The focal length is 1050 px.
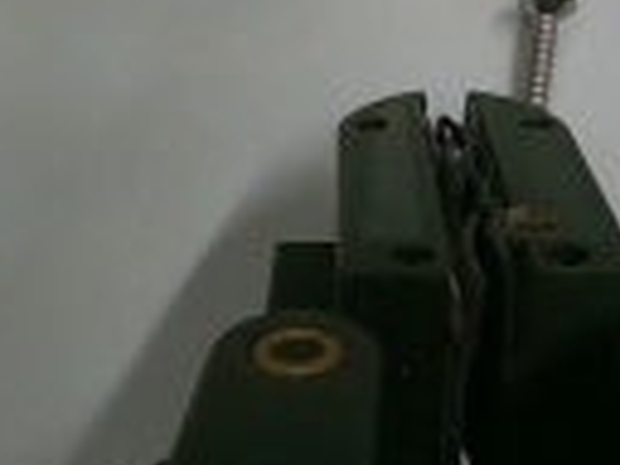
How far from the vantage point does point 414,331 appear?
0.071 metres

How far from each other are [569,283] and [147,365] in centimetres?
4.8

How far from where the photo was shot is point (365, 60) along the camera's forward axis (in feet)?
0.379

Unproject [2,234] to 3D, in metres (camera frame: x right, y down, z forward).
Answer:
(-0.031, 0.000, 0.106)

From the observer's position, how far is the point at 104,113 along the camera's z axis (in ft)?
0.364

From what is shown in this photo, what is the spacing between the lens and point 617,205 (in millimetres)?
112

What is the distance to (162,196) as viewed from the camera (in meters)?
0.109

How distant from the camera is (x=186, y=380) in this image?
0.104m

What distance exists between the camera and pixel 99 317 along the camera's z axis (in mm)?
104

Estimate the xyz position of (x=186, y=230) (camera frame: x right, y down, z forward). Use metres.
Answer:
(-0.012, 0.000, 0.108)

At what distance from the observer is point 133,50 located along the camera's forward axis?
113mm

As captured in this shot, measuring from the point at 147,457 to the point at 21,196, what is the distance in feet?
0.096

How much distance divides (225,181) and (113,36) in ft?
0.068

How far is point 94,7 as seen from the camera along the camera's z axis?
115 mm

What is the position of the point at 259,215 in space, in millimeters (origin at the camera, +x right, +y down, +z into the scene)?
(-5, -2, 109)
